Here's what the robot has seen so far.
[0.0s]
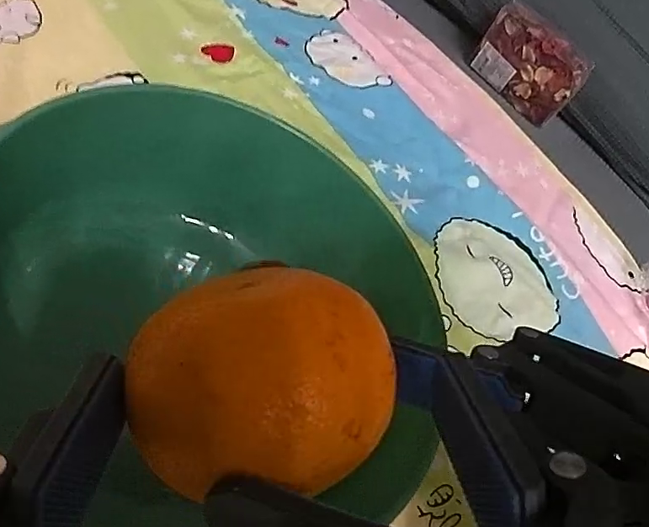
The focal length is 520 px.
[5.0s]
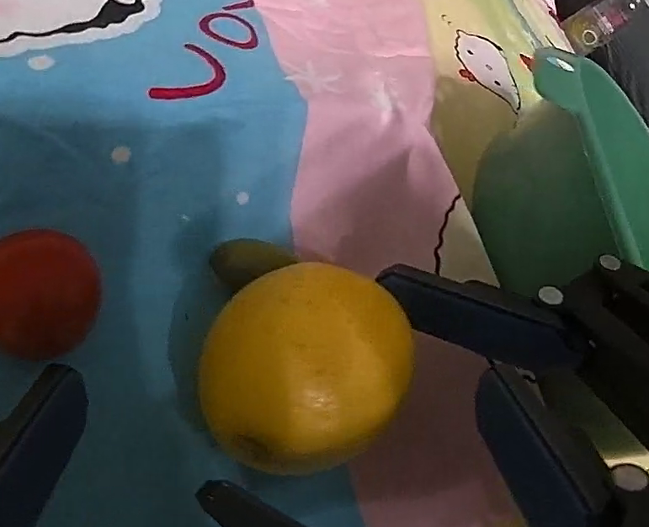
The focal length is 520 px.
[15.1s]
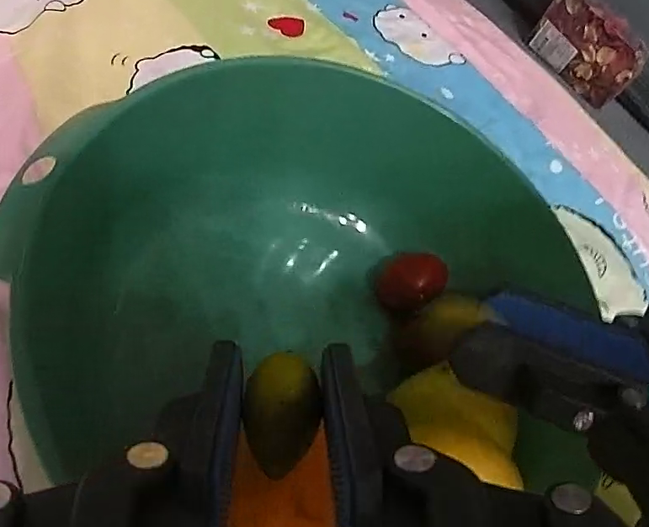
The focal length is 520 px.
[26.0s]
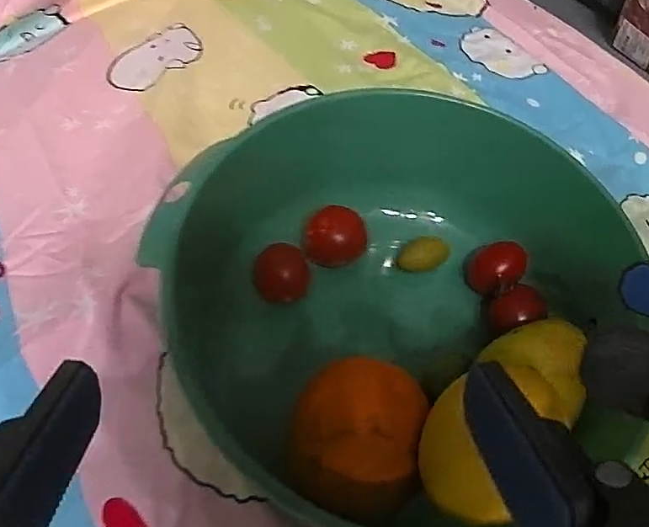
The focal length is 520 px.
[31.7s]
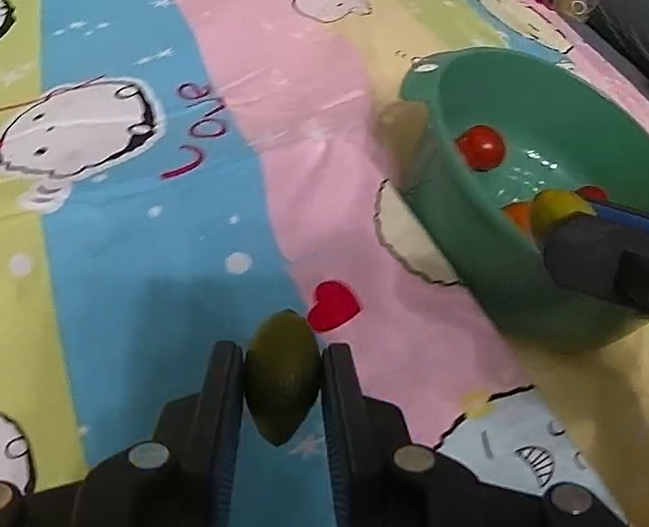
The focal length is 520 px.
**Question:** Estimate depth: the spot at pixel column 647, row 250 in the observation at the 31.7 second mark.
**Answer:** 4.0 in.

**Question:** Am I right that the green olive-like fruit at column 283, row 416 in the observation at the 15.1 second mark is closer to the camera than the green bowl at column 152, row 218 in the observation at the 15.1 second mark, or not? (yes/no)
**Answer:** Yes.

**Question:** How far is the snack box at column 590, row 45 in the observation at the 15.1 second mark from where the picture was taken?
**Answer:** 18.5 in.

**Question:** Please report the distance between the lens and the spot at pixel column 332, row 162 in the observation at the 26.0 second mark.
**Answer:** 10.0 in.

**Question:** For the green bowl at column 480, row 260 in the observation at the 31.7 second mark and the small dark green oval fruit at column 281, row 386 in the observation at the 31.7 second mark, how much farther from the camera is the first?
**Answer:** 5.0 in.

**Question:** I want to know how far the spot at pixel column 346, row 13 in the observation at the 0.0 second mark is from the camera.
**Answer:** 19.6 in.

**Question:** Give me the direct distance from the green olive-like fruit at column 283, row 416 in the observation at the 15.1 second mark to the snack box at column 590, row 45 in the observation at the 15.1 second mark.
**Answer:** 21.2 in.

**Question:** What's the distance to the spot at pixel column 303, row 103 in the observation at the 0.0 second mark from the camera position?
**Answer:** 15.0 in.

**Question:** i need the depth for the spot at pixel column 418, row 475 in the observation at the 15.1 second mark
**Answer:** 3.0 in.

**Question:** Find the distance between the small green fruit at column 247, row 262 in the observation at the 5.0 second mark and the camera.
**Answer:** 5.9 in.

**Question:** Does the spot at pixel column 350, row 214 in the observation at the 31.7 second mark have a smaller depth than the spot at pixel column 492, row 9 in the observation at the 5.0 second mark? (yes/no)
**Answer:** Yes.

